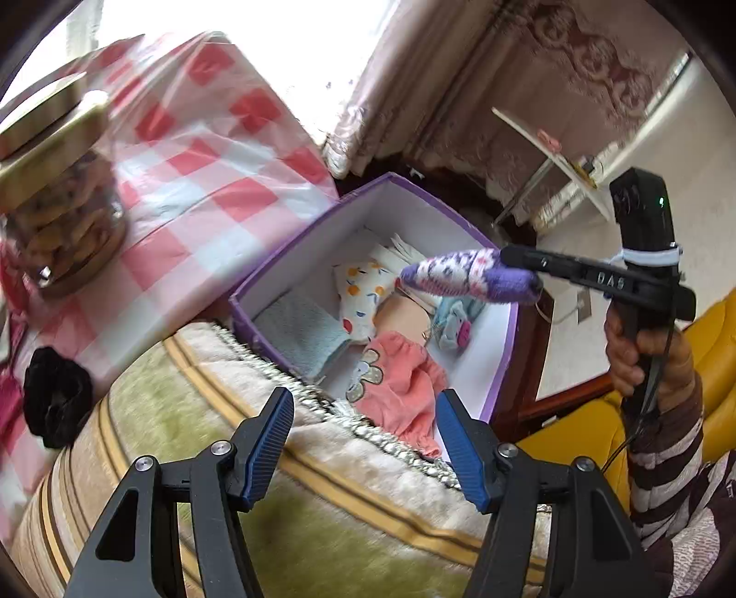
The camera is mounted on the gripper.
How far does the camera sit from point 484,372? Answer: 29.5 cm
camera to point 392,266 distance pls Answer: 39.0 cm
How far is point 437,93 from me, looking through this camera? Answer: 110.3 cm
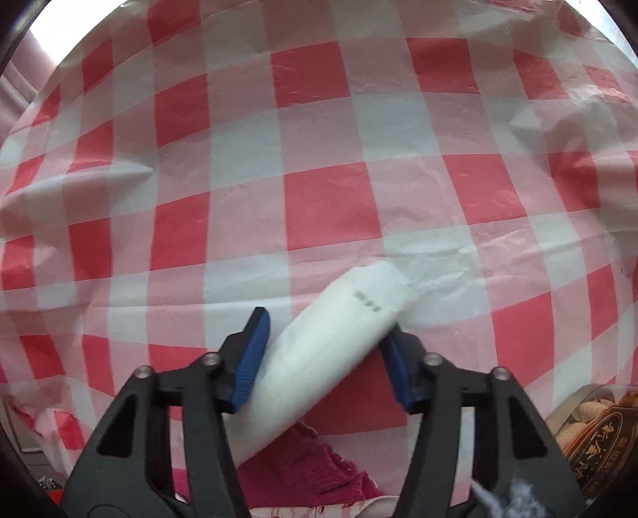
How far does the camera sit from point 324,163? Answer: 15.4 cm
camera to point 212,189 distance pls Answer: 16.1 cm
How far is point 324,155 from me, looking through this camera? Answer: 15.5 cm
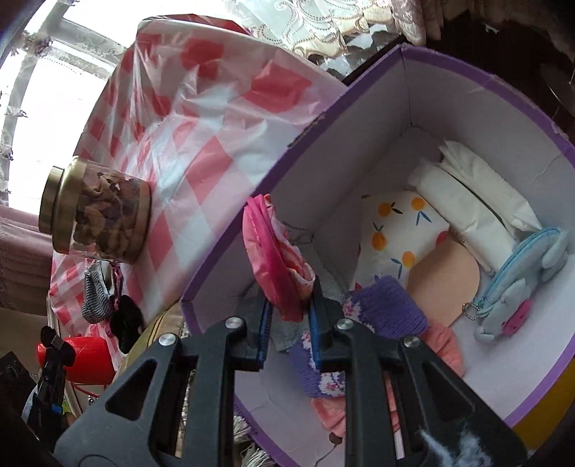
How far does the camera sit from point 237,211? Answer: 17.0 cm
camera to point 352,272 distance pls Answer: 20.3 cm
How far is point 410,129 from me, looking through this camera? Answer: 20.1 cm
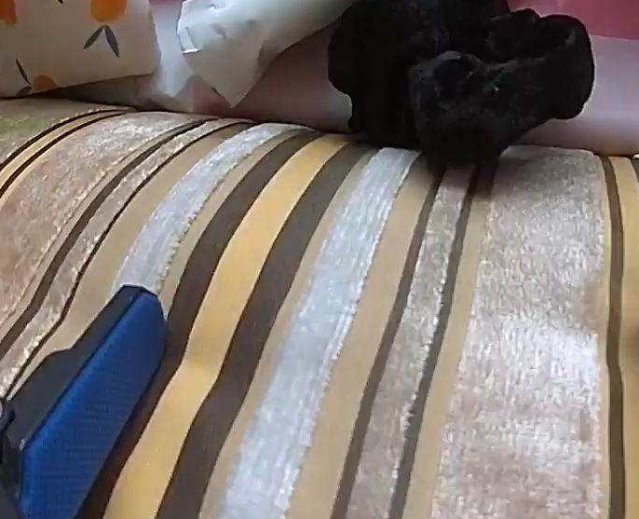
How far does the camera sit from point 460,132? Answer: 14.6 cm
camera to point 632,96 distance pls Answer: 17.0 cm
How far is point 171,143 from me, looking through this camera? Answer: 17.5 cm
